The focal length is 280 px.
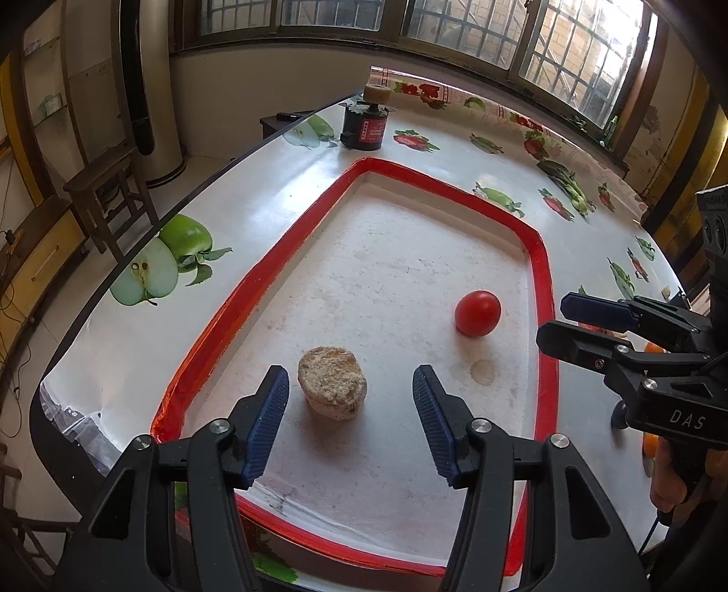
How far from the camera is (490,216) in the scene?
0.255 meters

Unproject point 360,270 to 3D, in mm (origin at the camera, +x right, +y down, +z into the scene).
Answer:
(8, -21, 209)

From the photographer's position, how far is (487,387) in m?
0.165

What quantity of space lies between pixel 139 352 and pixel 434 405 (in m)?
0.173

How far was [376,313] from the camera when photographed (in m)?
0.189

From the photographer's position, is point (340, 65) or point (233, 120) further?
point (233, 120)

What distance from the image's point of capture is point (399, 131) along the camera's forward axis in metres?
0.407

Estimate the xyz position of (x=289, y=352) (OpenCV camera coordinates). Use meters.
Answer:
(-0.036, 0.032, 0.164)

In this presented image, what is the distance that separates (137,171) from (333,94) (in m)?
1.074

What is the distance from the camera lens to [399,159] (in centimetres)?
33.9

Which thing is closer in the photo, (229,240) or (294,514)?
(294,514)

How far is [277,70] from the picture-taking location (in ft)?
3.589

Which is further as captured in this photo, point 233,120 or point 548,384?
point 233,120

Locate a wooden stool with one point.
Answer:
(102,170)

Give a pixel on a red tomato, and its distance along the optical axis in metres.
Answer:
(478, 313), 0.167 metres

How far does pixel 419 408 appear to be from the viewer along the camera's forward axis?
0.109m

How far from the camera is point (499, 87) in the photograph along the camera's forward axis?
873 millimetres

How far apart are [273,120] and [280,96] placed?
37.3cm

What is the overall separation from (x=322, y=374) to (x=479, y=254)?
0.191 m
